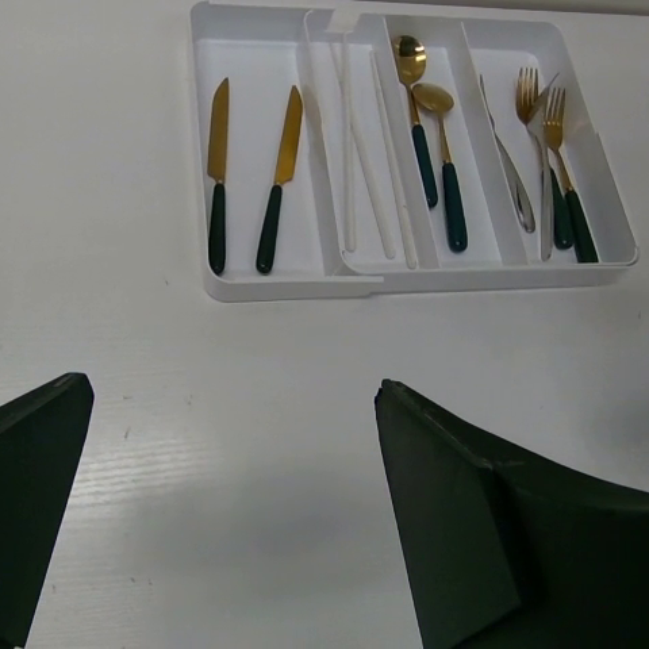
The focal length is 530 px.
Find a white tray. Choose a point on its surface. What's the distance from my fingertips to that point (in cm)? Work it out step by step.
Where the fingertips would meet: pixel (229, 388), depth ≈ 14.9 cm
White tray: pixel (271, 50), depth ≈ 50.2 cm
Forward = object depth − fingertip depth = 50.2 − 14.9 = 35.3 cm
Right of the fingertips ≈ 2.5 cm
Down from the fingertips ≈ -28.2 cm
Straight-line distance = √(forward² + right² + down²) = √(35.3² + 2.5² + (-28.2)²) = 45.3 cm
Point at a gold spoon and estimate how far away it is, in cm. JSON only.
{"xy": [433, 98], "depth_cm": 49.8}
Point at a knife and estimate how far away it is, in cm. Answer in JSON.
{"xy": [285, 165], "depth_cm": 46.1}
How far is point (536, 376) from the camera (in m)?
0.442
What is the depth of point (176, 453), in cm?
38.4
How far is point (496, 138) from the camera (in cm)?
49.7
